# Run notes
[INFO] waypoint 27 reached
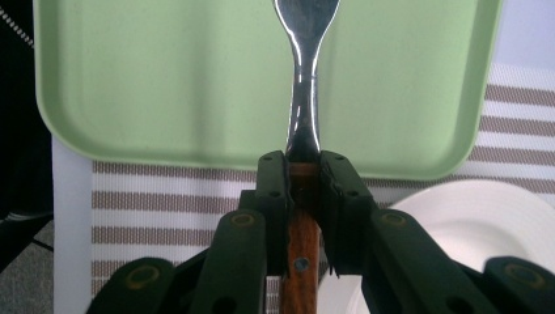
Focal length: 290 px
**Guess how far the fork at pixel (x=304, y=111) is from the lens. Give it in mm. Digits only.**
96

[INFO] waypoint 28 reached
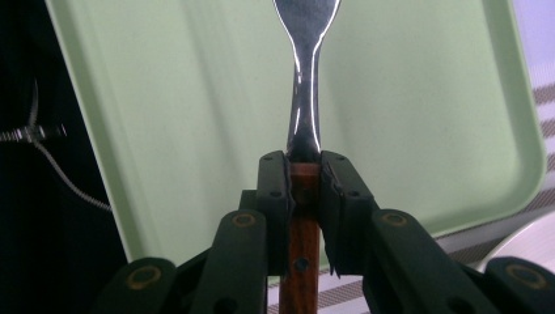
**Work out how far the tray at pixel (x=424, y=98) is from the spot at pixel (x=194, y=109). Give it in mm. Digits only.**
151

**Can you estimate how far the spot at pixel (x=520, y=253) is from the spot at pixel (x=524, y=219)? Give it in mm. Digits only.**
39

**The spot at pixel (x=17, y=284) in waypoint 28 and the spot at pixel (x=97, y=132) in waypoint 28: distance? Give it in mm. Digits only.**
129

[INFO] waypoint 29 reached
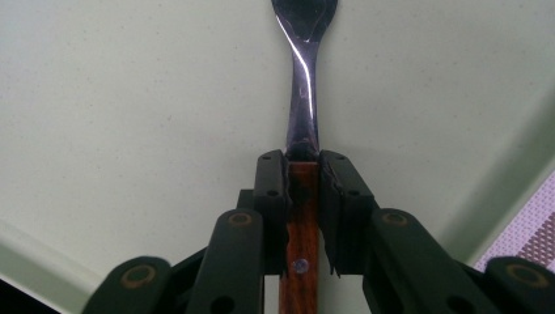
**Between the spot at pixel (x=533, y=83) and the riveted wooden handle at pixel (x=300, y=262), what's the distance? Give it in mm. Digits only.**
101

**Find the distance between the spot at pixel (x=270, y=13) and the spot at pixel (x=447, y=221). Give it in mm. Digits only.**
106

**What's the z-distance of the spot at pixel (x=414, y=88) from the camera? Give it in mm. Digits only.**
105

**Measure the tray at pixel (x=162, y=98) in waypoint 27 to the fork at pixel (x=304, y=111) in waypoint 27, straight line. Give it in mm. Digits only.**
111

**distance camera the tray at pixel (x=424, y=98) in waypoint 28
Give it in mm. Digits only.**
187

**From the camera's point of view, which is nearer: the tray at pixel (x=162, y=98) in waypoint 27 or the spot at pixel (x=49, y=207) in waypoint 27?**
tray at pixel (x=162, y=98) in waypoint 27

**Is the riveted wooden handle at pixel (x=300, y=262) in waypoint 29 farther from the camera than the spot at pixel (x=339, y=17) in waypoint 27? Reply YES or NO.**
NO

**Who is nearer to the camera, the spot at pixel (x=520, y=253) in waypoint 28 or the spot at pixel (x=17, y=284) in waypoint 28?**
spot at pixel (x=520, y=253) in waypoint 28

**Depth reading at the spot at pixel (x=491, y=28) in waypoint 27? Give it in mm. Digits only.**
185

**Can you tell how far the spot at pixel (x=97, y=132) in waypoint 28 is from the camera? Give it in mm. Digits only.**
174

